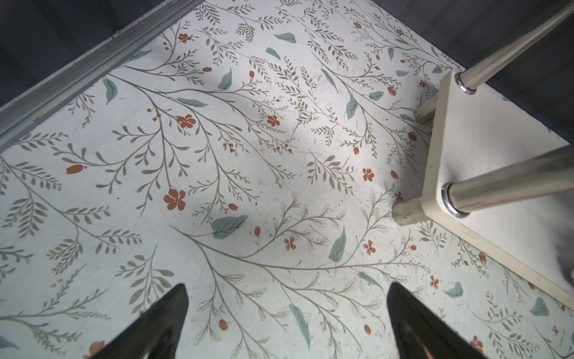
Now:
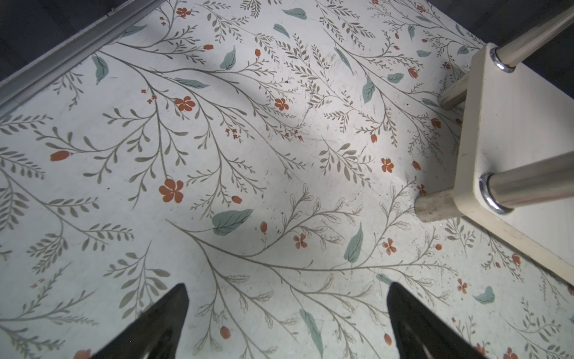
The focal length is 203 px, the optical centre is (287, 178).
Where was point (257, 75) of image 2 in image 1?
[251, 94]
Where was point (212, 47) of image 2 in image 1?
[210, 69]
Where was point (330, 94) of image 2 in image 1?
[317, 111]
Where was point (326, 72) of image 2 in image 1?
[313, 91]
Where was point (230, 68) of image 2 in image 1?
[226, 89]
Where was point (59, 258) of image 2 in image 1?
[75, 260]
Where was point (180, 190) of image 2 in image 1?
[183, 199]
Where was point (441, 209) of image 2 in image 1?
[413, 214]
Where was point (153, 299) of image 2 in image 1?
[158, 296]
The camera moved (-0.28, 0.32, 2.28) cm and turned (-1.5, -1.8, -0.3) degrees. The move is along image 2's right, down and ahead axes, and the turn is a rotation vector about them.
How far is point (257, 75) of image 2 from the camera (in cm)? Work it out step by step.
Same point in image 1: (251, 94)
Lens distortion: small, but non-square pixels can throw off triangulation
Depth ≈ 21.1 cm
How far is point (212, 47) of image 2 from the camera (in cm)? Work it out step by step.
Same point in image 1: (210, 69)
Lens distortion: small, but non-square pixels can throw off triangulation
Depth ≈ 20.8 cm
